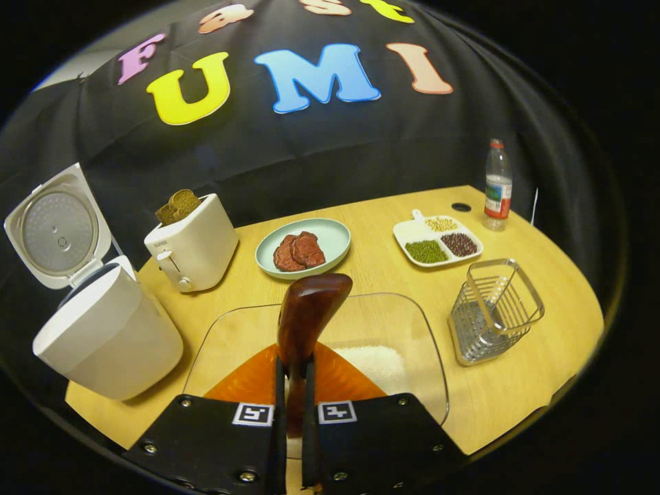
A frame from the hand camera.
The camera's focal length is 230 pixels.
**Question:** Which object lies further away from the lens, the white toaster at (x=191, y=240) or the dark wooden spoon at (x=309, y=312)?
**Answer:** white toaster

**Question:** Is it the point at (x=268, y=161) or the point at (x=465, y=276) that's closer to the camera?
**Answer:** point at (x=465, y=276)

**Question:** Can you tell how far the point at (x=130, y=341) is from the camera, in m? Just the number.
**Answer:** 0.150

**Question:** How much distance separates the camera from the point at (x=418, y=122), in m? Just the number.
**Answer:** 0.568

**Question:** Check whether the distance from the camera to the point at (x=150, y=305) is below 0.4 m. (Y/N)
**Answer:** Y.

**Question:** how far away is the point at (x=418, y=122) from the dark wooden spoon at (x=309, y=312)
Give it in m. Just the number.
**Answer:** 0.749

